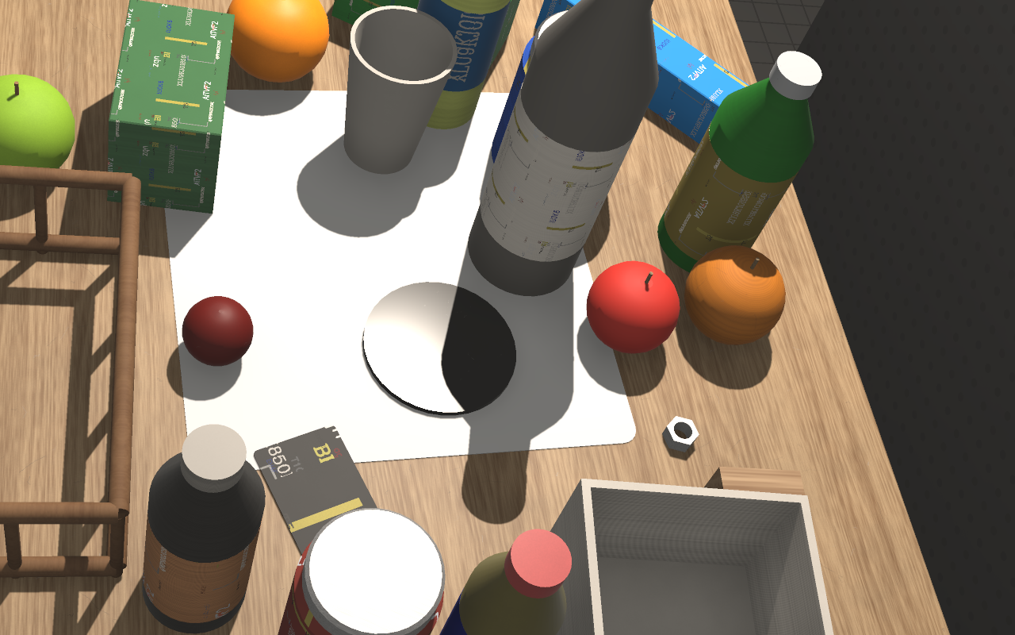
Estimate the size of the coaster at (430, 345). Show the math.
Physical size ≈ 10.0 cm
Edge pixels: (365, 324), (512, 373)
Apparent size = sqrt((512 - 365)^2 + (373 - 324)^2) = 155 px
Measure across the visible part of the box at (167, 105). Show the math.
Physical size ≈ 6.7 cm
Edge pixels: (112, 99), (223, 112)
Apparent size = sqrt((223 - 112)^2 + (112 - 99)^2) = 112 px
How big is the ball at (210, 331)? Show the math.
Physical size ≈ 4.2 cm
Edge pixels: (182, 331), (253, 331)
Apparent size = 253 - 182 = 71 px
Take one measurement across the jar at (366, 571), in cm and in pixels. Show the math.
Physical size ≈ 7.3 cm
Edge pixels: (295, 571), (444, 571)
Apparent size = 444 - 295 = 149 px
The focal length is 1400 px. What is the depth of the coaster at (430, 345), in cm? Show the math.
Depth = focal length * physical size / apparent size = 1400 * 10.0 / 155 = 90.3 cm
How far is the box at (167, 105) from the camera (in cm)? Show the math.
Depth = focal length * physical size / apparent size = 1400 * 6.7 / 112 = 83.8 cm
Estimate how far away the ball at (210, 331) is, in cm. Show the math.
Depth = focal length * physical size / apparent size = 1400 * 4.2 / 71 = 82.8 cm
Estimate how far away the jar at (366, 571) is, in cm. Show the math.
Depth = focal length * physical size / apparent size = 1400 * 7.3 / 149 = 68.6 cm
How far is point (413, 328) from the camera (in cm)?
91.5
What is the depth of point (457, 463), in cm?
87.1
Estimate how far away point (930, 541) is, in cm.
129.6
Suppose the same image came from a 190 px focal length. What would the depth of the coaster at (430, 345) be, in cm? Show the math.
Depth = focal length * physical size / apparent size = 190 * 10.0 / 155 = 12.3 cm
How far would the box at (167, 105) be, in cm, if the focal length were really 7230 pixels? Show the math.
Depth = focal length * physical size / apparent size = 7230 * 6.7 / 112 = 432.5 cm
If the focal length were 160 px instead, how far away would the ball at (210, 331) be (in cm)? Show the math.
Depth = focal length * physical size / apparent size = 160 * 4.2 / 71 = 9.5 cm
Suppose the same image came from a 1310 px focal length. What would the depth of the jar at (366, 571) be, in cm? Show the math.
Depth = focal length * physical size / apparent size = 1310 * 7.3 / 149 = 64.2 cm
